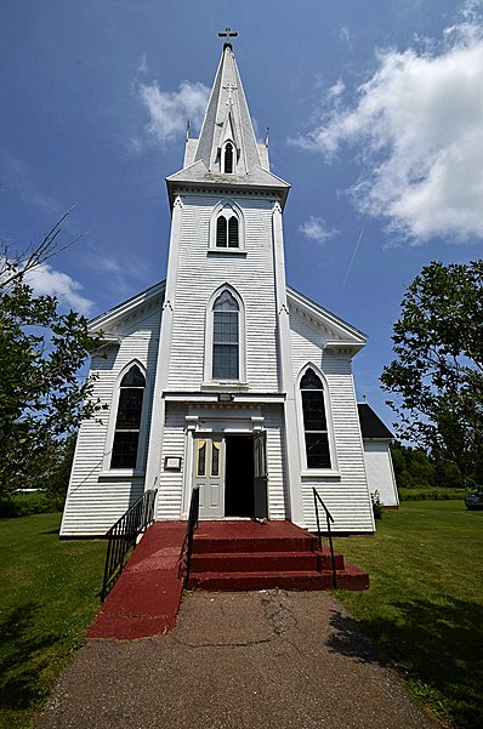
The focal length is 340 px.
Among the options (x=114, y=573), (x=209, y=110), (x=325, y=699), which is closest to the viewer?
(x=325, y=699)

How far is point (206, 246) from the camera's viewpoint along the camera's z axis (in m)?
13.4

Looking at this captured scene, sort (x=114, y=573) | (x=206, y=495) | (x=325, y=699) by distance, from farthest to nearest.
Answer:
(x=206, y=495) → (x=114, y=573) → (x=325, y=699)

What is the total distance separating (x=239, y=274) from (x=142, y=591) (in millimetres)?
10527

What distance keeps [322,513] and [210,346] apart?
6482 millimetres

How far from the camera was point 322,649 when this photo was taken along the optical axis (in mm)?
4023

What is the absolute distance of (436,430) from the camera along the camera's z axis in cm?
398

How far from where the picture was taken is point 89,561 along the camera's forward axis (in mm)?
7879

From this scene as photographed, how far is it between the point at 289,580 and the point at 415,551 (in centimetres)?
522

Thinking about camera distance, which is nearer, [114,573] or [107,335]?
[114,573]

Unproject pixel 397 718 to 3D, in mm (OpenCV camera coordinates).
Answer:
(1337, 3038, 2930)

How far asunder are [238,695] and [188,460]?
23.4 ft

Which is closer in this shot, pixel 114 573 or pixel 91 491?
pixel 114 573

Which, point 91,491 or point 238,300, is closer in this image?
point 91,491

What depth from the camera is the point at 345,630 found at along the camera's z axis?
14.8 feet

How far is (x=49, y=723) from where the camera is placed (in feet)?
9.37

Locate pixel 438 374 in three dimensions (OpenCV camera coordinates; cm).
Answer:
(238, 12, 412)

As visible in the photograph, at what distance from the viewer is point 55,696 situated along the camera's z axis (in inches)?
126

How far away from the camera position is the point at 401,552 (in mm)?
8961

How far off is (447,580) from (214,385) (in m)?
7.49

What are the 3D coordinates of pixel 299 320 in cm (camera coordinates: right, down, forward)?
(219, -166, 1299)

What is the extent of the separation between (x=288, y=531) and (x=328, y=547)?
1036 millimetres

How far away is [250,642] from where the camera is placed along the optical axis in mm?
4207
